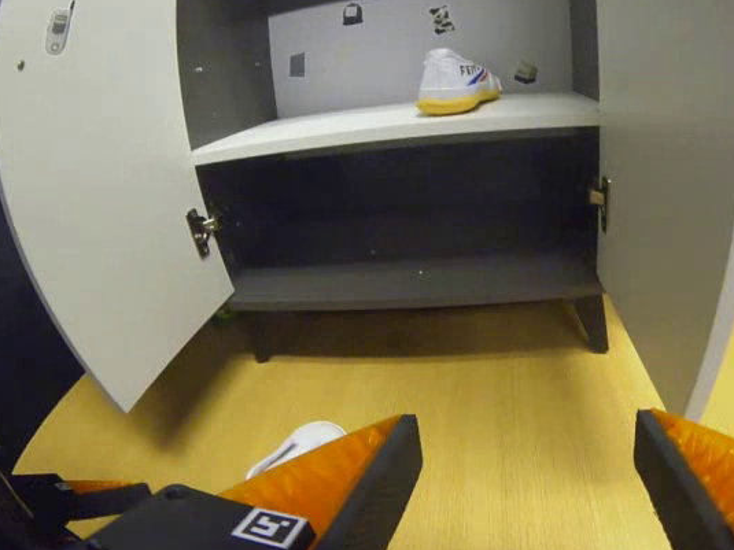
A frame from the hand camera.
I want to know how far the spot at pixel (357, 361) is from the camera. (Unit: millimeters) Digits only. 604
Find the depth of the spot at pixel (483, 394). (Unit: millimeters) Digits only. 491
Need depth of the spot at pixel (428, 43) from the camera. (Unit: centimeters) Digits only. 59.6
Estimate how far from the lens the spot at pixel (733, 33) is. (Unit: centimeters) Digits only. 10.9
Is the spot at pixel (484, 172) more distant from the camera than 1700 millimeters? No
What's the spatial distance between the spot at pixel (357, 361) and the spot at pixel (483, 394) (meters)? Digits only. 0.187
